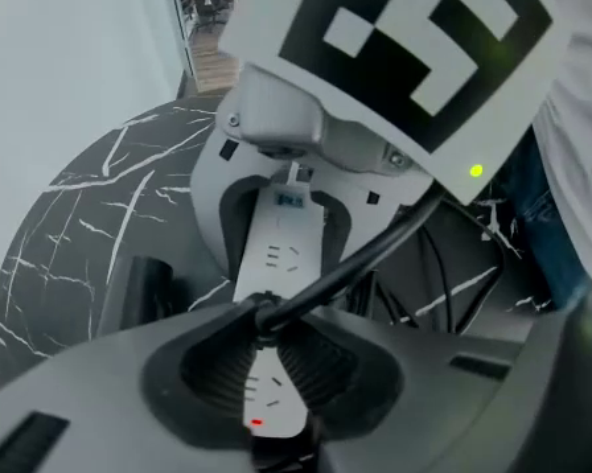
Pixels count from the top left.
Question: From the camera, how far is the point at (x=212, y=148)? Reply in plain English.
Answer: Approximately 3.8 in.

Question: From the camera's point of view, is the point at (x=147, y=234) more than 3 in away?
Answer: Yes

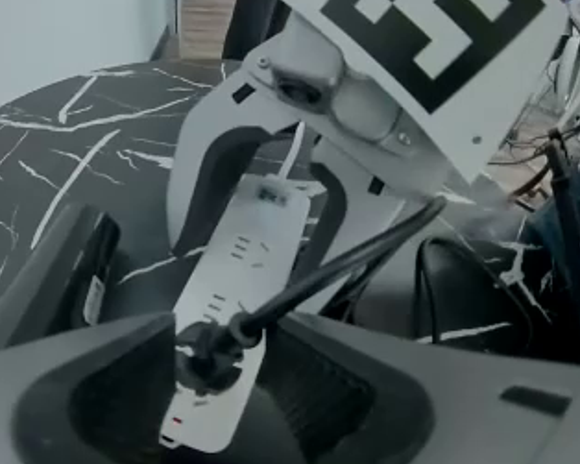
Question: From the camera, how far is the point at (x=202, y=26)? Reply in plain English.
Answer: Approximately 71.4 in.

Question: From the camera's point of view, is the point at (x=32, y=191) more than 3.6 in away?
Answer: Yes

